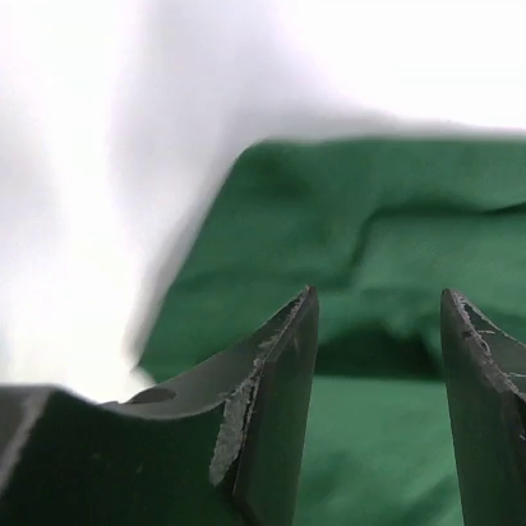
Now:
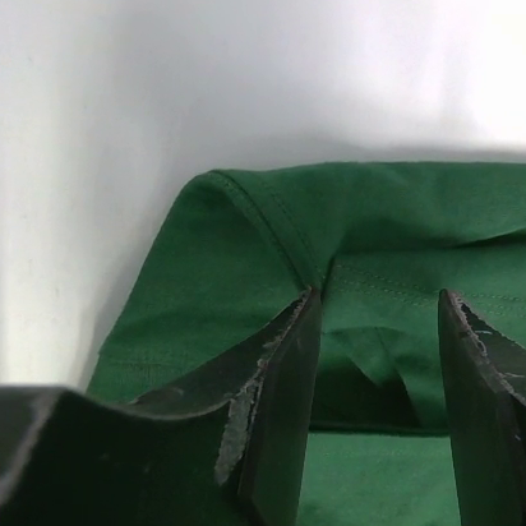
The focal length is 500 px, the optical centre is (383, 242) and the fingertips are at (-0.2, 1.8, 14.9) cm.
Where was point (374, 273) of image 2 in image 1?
[401, 236]
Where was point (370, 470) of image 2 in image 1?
[395, 420]
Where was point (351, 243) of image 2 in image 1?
[383, 207]
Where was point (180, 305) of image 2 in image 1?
[234, 262]
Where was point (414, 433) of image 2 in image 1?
[435, 382]
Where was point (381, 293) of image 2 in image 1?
[407, 253]
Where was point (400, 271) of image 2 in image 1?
[424, 234]
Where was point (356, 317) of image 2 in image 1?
[387, 273]
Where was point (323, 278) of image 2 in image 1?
[359, 236]
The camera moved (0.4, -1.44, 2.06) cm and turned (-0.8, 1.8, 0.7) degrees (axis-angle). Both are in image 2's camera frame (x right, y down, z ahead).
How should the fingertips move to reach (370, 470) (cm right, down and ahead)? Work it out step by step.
In image 1: (395, 420)
Lens distortion: small
Without the rotation = (395, 420) rotated by (0.8, -1.8, -0.7) degrees = (381, 412)
Shift in y = 412 − 470 = -58 px
Pixels from centre = 412 − 242 = 170 px
Depth = (focal length × move down − pixels from centre × move ahead) ÷ shift = (500 × (-1.44) − 170 × 2.06) ÷ (-58) = (-720 − 350.2) ÷ (-58) = -1070.2 ÷ (-58) = 18.5 cm
Right of the camera = (x − centre x) × depth ÷ focal length = (370 − 383) × 18.5 ÷ 500 = -0.5 cm
Down from the camera = (y − centre y) × depth ÷ focal length = (470 − 242) × 18.5 ÷ 500 = 8.4 cm
From the fingertips = (right, down, depth) − fingertips = (-0.5, 8.4, 18.5) − (-0.2, 1.8, 14.9) = (-0.3, 6.6, 3.6) cm
If I closed now, would that point be between the fingertips? no
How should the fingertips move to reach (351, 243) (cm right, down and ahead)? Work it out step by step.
In image 1: (383, 207)
Lens distortion: small
Without the rotation = (383, 207) rotated by (0.8, -1.8, -0.7) degrees = (367, 200)
Shift in y = 200 − 243 = -43 px
Pixels from centre = 200 − 242 = -42 px
Depth = (focal length × move down − pixels from centre × move ahead) ÷ shift = (500 × (-1.44) − (-42) × 2.06) ÷ (-43) = (-720 − (-86.52)) ÷ (-43) = -633.48 ÷ (-43) = 14.7 cm
Right of the camera = (x − centre x) × depth ÷ focal length = (351 − 383) × 14.7 ÷ 500 = -0.9 cm
Down from the camera = (y − centre y) × depth ÷ focal length = (243 − 242) × 14.7 ÷ 500 = 0.0 cm
From the fingertips = (right, down, depth) − fingertips = (-0.9, 0.0, 14.7) − (-0.2, 1.8, 14.9) = (-0.7, -1.8, -0.2) cm
If I closed now, would that point be between the fingertips? maybe
